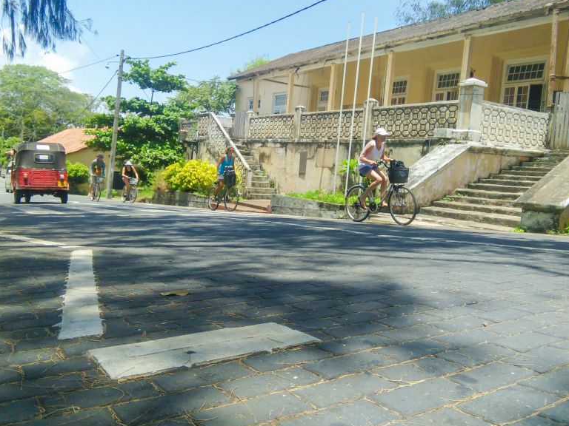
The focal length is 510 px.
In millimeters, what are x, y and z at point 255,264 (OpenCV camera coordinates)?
(-263, 473, 4660)

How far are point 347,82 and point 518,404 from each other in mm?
25221

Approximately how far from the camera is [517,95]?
63.2 ft

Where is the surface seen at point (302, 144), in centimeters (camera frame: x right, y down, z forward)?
(69, -261, 1927)

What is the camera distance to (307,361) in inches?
89.3

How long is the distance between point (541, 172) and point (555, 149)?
1.84 metres

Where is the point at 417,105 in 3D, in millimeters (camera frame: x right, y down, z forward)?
(3831, -3108, 14605)

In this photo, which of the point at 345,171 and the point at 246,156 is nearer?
the point at 345,171

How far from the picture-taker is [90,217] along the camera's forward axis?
9.35 metres

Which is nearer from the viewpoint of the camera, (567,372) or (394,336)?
(567,372)

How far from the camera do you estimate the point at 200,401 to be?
1.85 metres

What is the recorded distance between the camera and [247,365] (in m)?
2.20

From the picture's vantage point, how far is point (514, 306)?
3.40 m

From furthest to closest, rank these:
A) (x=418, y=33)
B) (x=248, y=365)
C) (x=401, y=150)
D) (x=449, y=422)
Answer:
(x=418, y=33)
(x=401, y=150)
(x=248, y=365)
(x=449, y=422)

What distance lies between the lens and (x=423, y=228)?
983cm

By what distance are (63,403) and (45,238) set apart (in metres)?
4.71

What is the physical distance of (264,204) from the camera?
59.1 ft

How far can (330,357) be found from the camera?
2.32 metres

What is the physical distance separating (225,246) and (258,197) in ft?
46.9

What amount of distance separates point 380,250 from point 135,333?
3.79m

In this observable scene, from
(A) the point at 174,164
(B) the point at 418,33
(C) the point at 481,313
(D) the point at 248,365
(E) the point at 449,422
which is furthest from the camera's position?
(A) the point at 174,164

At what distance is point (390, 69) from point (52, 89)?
224 ft

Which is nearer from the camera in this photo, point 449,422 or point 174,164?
point 449,422
